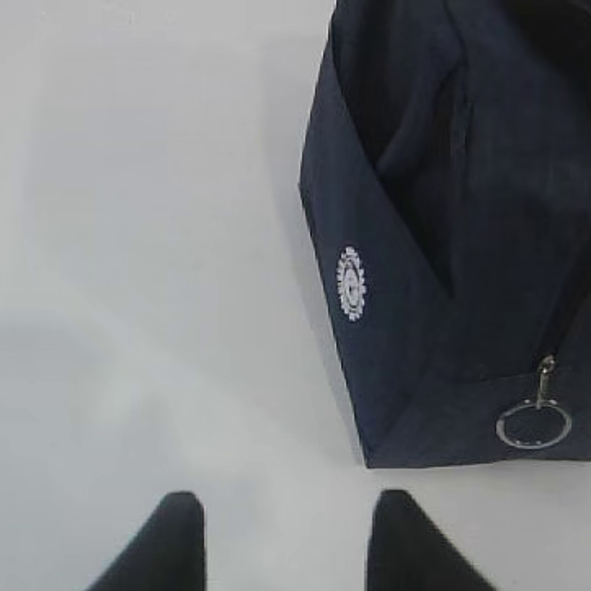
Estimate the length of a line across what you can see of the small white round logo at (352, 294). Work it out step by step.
Real size: about 3.3 cm
Edge pixels: (345, 249), (357, 320)
Size in the image = sqrt((357 - 345)^2 + (320 - 249)^2) = 72 px
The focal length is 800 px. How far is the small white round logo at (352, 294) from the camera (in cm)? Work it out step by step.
Depth = focal length * real size / size in the image = 800 * 3.3 / 72 = 36.7 cm
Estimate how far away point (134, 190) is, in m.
0.486
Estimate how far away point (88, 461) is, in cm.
37.2
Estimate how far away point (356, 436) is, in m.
0.384
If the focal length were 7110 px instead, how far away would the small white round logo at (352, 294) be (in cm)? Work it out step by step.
Depth = focal length * real size / size in the image = 7110 * 3.3 / 72 = 325.9 cm
